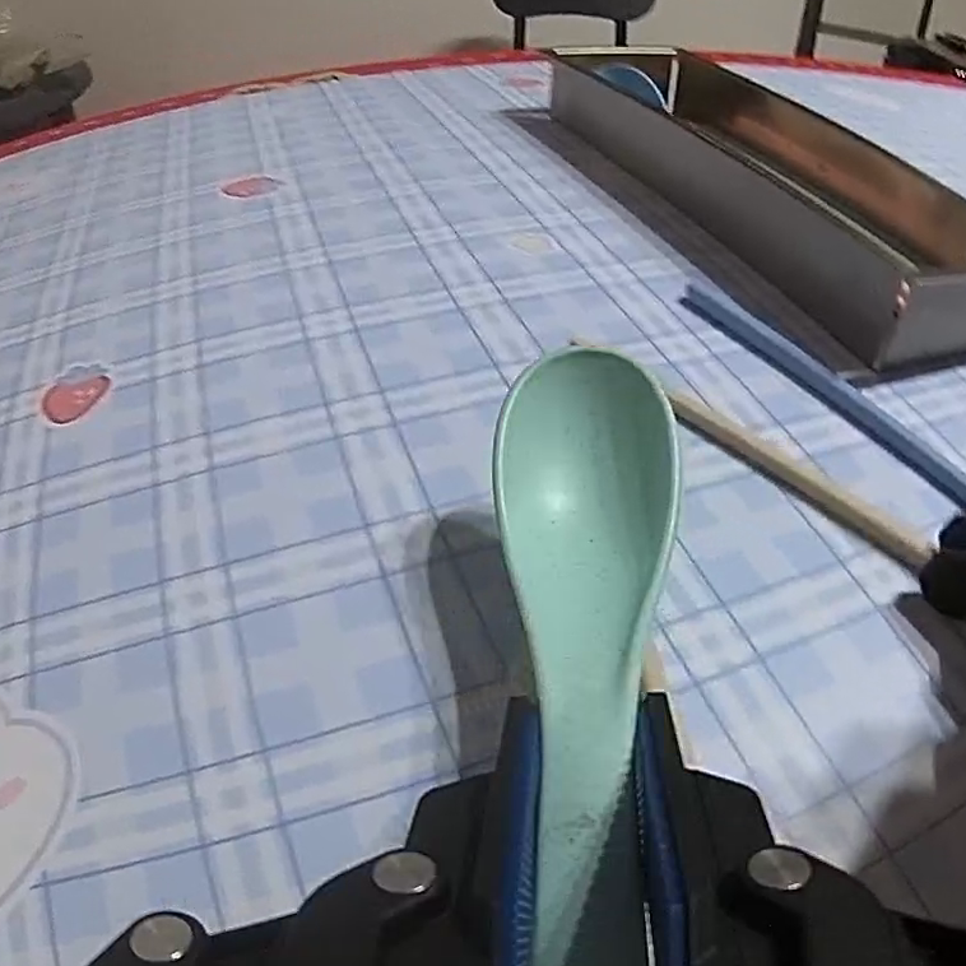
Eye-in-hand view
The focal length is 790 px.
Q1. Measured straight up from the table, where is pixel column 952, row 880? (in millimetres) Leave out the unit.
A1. 0

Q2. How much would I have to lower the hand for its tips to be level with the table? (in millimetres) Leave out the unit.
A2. 17

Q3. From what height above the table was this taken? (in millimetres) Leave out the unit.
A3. 135

